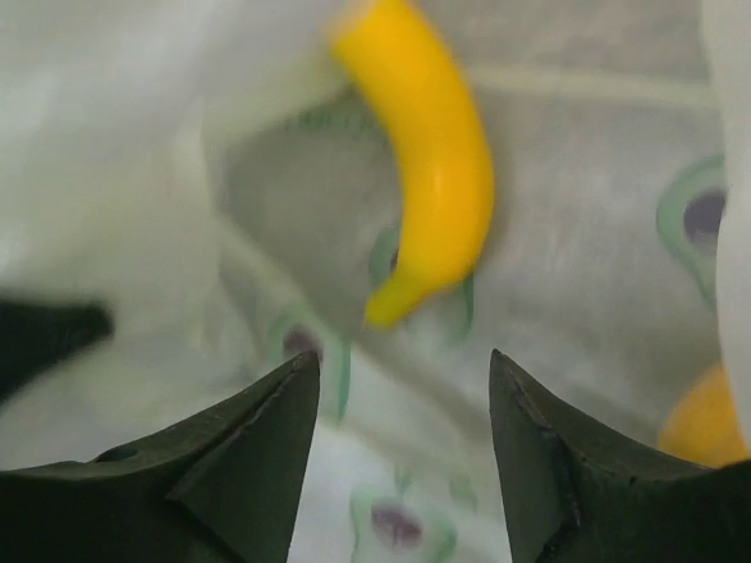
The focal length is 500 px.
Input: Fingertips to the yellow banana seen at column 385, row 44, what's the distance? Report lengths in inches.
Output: 4.5 inches
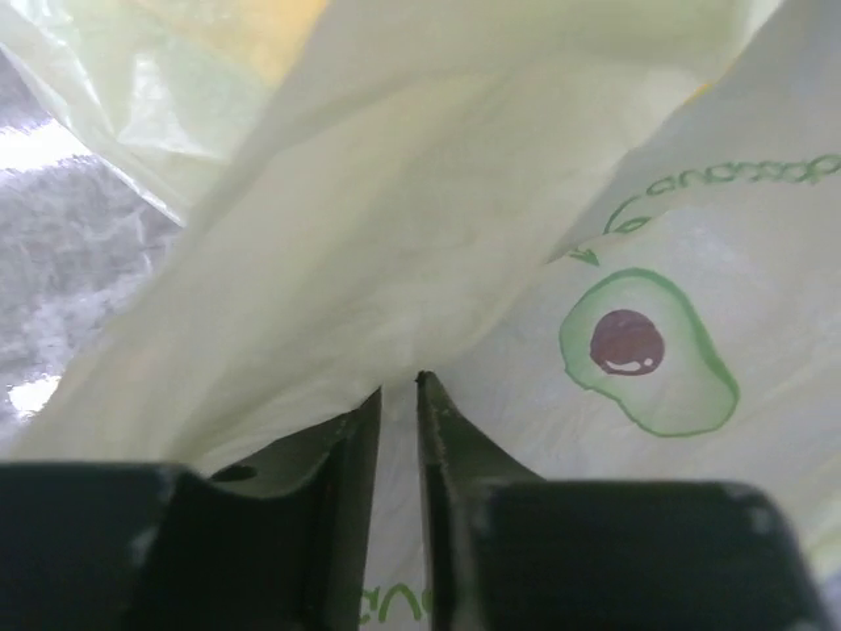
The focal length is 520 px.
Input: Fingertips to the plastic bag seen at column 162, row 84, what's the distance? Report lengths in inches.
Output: 4.3 inches
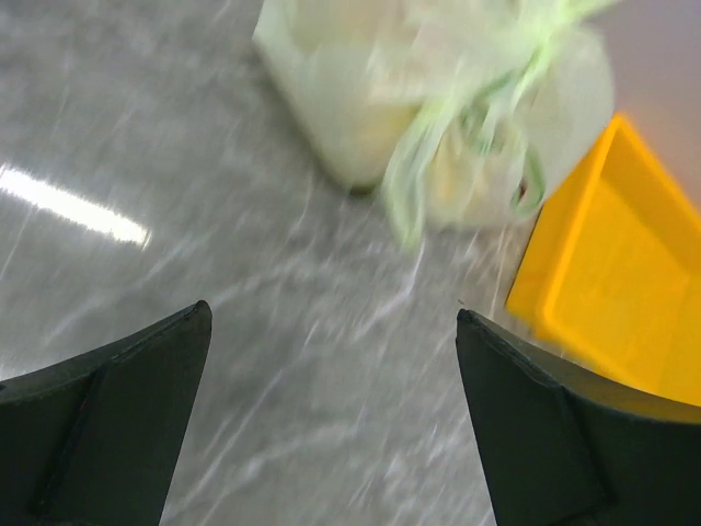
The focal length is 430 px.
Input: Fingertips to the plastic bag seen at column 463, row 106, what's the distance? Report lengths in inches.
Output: 7.8 inches
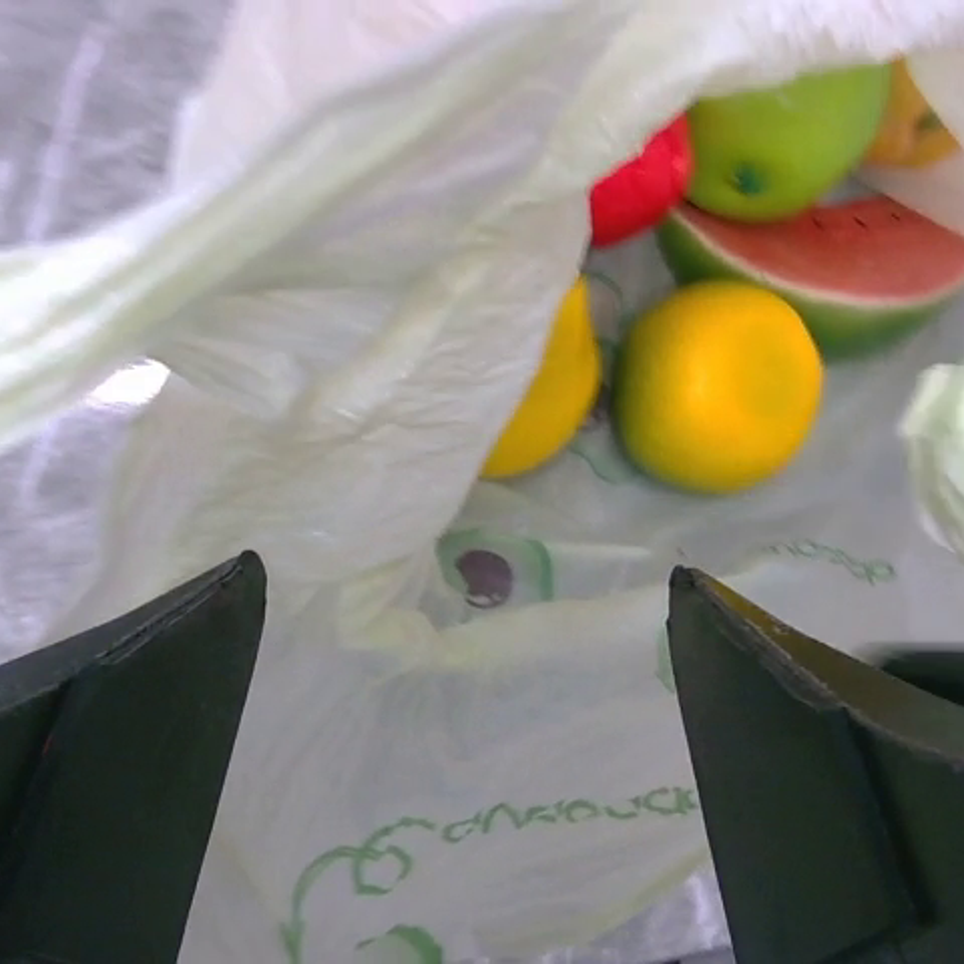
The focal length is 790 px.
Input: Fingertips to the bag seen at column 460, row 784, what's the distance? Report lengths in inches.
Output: 6.4 inches
